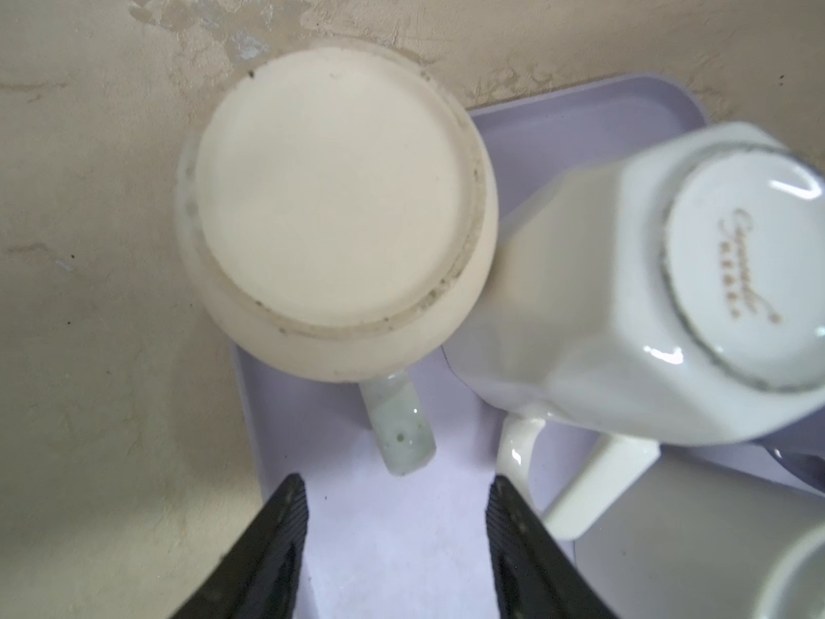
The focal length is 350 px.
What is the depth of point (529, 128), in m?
0.193
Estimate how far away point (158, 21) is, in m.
0.187
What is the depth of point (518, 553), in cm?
6.9
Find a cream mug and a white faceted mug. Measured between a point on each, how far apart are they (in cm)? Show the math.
Cream mug: pixel (339, 205), depth ≈ 7.9 cm
White faceted mug: pixel (669, 316), depth ≈ 6.4 cm
Offset across the image ≈ 6.8 cm
Depth offset = 7.9 - 6.4 = 1.5 cm
Straight-line distance = √(offset across the image² + depth offset²) = √(6.8² + 1.5²) = 7.0 cm
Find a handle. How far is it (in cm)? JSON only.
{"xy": [380, 398], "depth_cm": 13.4}
